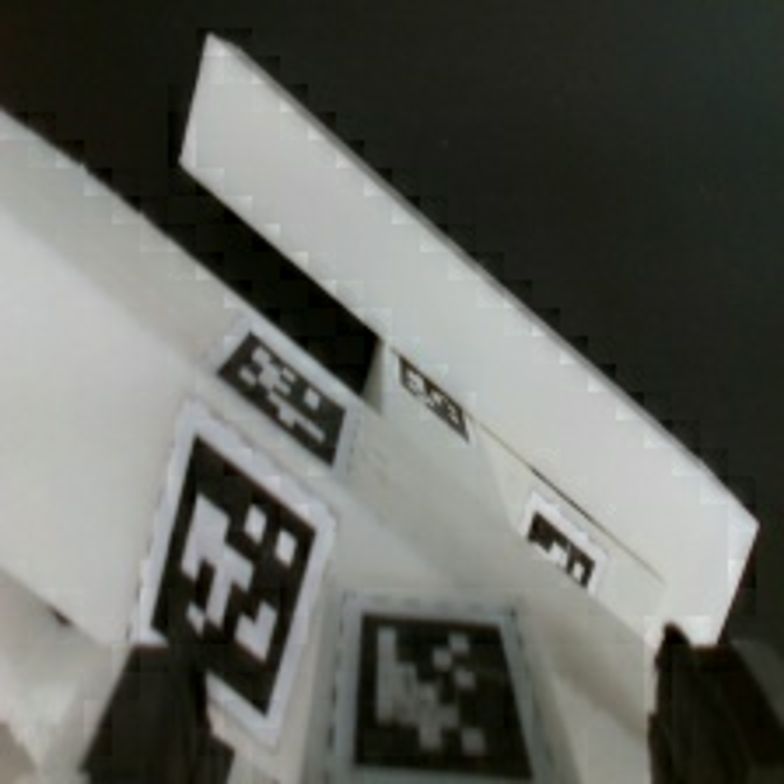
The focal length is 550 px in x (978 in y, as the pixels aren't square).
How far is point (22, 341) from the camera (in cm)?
8.2
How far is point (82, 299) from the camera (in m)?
0.081
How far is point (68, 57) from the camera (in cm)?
16.6
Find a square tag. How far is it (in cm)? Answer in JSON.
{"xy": [239, 558], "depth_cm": 8.7}
